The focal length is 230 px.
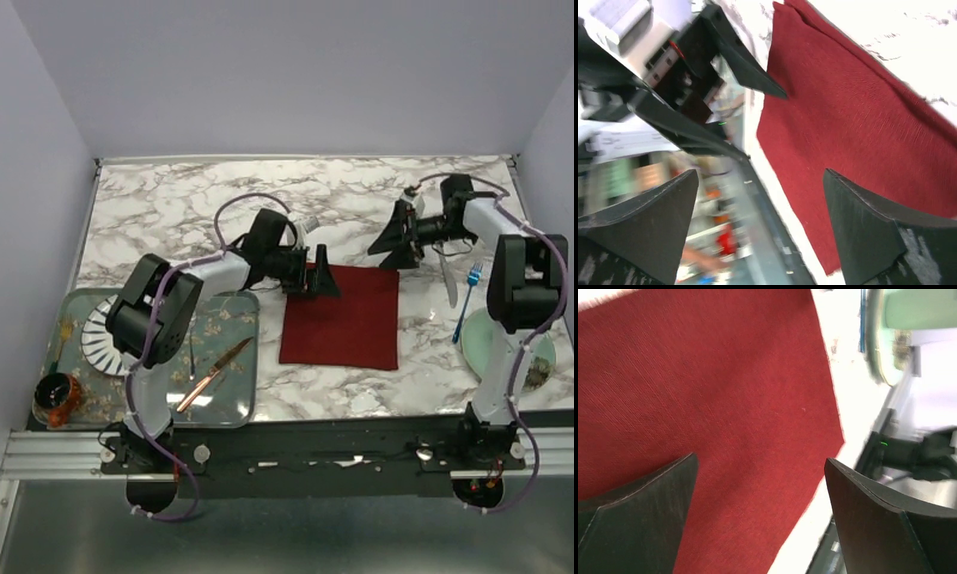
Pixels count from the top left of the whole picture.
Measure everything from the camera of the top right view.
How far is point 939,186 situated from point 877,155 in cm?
4.9

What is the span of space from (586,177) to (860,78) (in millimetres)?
3193

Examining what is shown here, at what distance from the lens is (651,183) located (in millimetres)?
2538

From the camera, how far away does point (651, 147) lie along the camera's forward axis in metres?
0.559

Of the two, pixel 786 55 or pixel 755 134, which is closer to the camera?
pixel 786 55

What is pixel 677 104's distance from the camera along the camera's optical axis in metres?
0.255

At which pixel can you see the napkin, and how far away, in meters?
(856, 125), 0.200 meters

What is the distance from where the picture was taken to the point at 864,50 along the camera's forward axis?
0.577 feet

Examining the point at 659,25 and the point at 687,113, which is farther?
the point at 687,113

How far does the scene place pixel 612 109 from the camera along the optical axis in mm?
301

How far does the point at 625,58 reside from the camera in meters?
0.199

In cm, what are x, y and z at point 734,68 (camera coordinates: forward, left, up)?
(28.2, 4.2, 9.0)

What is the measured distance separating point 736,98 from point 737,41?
249 millimetres

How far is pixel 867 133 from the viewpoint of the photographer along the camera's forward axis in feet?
0.626

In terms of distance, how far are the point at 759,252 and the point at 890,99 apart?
69.5 centimetres

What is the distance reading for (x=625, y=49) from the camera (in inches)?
7.52

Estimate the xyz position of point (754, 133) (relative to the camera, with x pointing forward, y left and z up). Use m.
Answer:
(0.473, 0.029, 0.021)

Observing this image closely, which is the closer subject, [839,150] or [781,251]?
[839,150]
